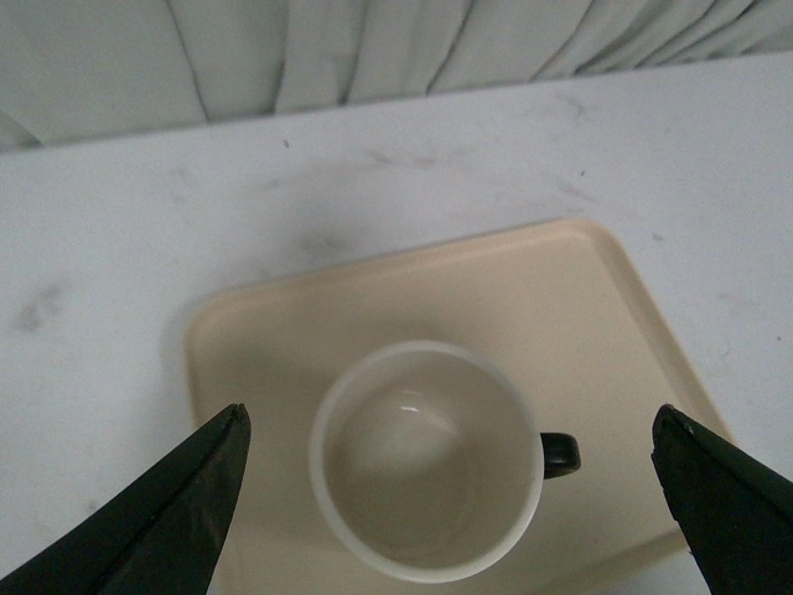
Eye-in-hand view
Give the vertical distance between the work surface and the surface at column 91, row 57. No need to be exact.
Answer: About 8 cm.
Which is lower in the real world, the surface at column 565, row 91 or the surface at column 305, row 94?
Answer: The surface at column 565, row 91.
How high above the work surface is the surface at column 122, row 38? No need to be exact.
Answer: About 9 cm.
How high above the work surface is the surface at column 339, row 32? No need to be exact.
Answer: About 8 cm.
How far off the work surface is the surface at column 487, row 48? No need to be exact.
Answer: About 5 cm.
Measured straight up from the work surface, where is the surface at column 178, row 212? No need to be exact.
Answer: About 0 cm.
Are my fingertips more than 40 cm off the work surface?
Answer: No.
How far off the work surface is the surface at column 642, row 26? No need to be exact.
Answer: About 5 cm.
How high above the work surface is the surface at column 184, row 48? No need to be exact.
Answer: About 7 cm.
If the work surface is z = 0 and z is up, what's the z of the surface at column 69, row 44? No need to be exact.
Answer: About 9 cm.
